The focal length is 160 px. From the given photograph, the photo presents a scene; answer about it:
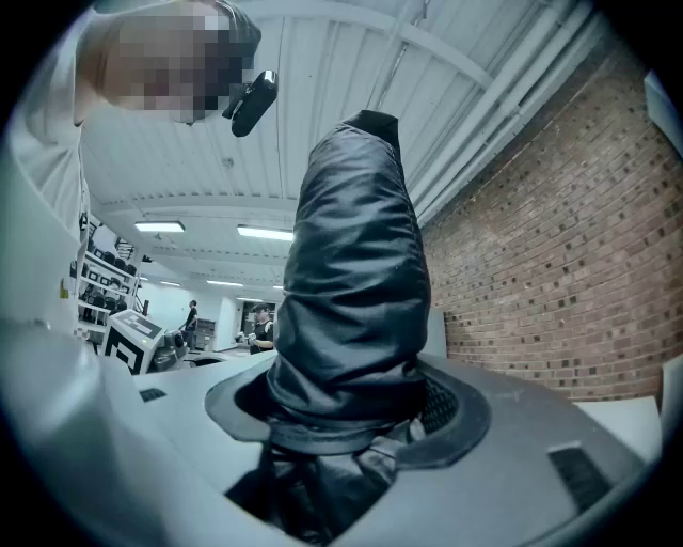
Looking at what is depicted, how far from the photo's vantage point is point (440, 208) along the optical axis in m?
1.577

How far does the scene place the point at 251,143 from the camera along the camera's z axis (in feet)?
3.994

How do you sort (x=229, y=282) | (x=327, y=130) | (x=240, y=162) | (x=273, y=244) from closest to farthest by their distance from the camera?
(x=327, y=130)
(x=240, y=162)
(x=273, y=244)
(x=229, y=282)

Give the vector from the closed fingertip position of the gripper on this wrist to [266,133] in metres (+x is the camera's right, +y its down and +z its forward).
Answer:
(-0.725, -1.368, 1.036)

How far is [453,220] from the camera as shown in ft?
4.598

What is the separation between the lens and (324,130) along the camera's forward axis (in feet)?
3.854

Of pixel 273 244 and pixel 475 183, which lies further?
pixel 273 244

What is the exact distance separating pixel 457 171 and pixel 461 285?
3.327 feet

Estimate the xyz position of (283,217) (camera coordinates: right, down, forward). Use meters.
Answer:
(-0.948, -0.861, 2.353)

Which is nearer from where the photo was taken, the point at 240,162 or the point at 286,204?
the point at 240,162

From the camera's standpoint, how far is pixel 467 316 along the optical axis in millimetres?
1166

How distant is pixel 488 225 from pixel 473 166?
0.517m

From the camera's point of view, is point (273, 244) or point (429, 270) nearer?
point (429, 270)

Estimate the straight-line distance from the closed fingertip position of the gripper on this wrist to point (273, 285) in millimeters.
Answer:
4540

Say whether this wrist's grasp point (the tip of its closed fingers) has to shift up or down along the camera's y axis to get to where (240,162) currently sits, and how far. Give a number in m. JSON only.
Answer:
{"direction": "up", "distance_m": 1.267}

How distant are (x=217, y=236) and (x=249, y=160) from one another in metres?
2.085

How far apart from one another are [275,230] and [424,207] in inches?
71.65

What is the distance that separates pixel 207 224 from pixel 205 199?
0.946 m

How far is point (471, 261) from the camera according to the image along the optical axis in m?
1.188

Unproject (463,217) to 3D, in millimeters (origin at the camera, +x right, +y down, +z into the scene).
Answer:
(1133, -519, 1268)

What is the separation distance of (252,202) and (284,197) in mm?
422

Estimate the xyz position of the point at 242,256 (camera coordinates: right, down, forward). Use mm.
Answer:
(-2417, -368, 3458)

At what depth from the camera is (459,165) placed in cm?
101.8

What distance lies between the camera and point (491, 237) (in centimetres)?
99.4

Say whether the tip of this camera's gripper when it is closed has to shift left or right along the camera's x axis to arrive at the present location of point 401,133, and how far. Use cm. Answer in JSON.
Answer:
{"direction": "right", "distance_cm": 54.0}

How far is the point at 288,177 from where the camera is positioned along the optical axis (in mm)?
1669

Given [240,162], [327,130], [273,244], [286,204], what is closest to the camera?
[327,130]
